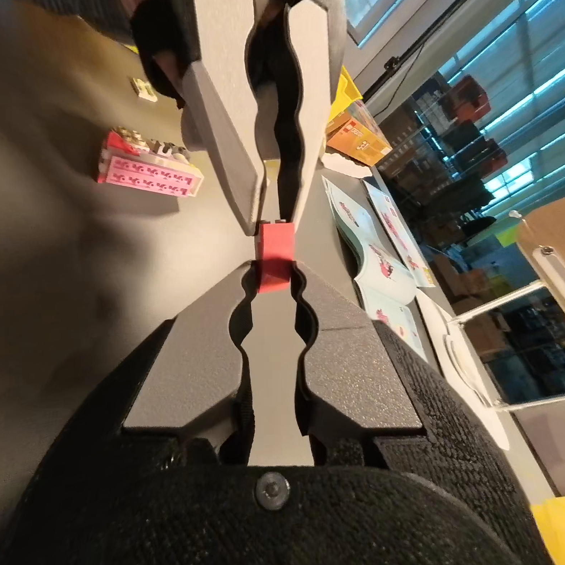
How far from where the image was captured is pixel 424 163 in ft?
13.456

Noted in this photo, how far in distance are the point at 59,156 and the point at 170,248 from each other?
0.239 ft

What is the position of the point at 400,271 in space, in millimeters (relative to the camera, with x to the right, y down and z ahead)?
(155, -14, 387)

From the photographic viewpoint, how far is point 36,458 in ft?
0.307

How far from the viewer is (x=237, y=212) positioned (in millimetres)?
125

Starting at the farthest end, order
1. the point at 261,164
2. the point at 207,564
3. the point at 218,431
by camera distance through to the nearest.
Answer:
the point at 261,164, the point at 218,431, the point at 207,564

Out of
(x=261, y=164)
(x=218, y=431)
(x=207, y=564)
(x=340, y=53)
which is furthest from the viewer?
(x=340, y=53)

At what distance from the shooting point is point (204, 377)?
0.074m

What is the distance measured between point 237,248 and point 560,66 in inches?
239.71

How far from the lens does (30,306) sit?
113mm

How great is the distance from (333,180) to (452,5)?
30.43 inches

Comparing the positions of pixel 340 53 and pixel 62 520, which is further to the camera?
pixel 340 53

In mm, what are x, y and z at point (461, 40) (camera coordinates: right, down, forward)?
(1740, -2364, 2943)

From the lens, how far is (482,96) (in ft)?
11.288

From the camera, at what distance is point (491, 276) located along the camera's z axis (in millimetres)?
4306

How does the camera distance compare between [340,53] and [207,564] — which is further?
[340,53]

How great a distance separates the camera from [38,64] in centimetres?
17.5

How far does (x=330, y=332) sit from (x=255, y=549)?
57 millimetres

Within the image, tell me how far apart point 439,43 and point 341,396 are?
398.0cm

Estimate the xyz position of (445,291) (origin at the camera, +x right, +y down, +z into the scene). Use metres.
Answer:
(1.579, 0.091, 2.854)

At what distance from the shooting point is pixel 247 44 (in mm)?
116
